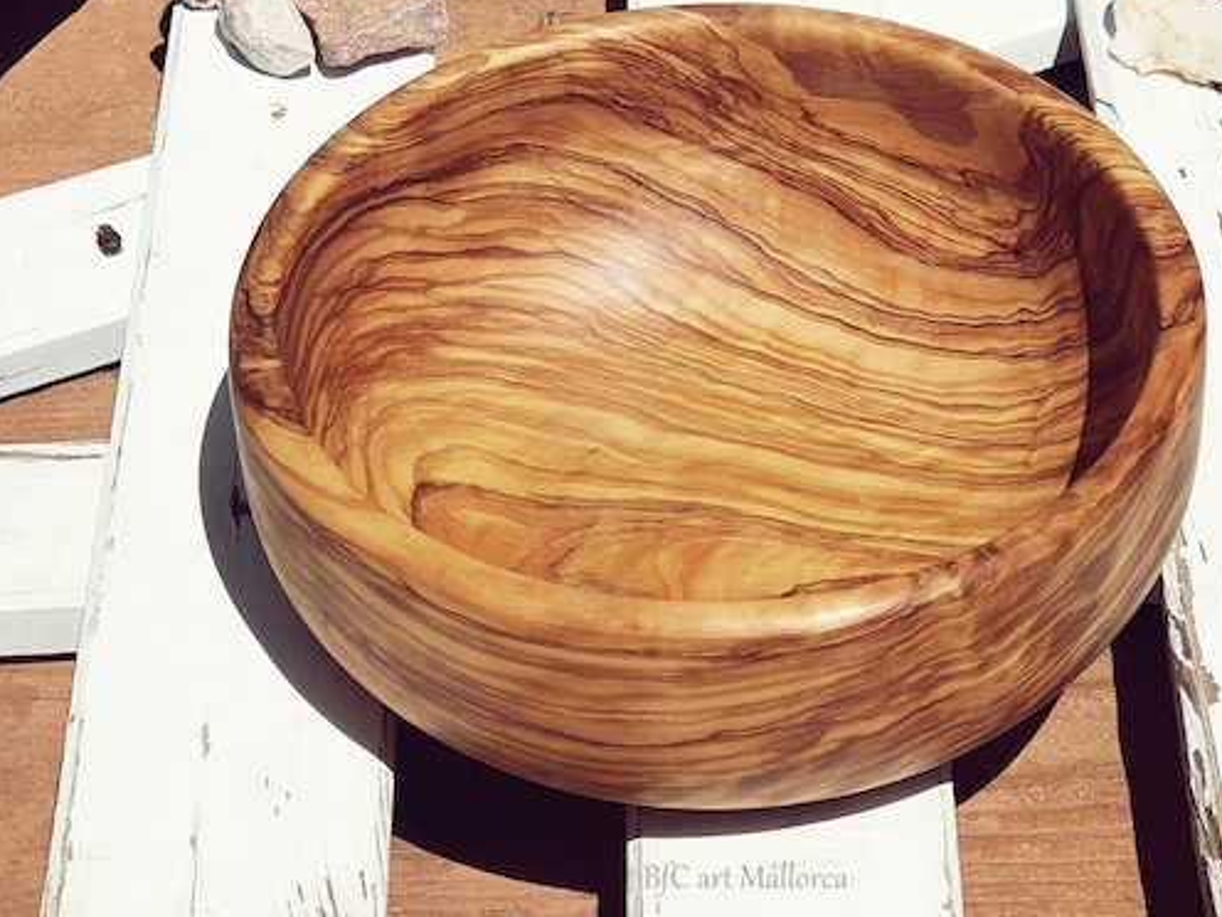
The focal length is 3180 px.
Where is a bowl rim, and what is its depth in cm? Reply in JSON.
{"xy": [784, 610], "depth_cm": 81.1}
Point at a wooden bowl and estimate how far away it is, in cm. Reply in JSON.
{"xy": [720, 400], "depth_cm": 100.6}
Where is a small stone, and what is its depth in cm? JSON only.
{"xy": [1193, 38], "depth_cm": 108.2}
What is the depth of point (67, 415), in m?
1.135
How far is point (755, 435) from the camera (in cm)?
99.9
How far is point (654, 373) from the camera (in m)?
1.010
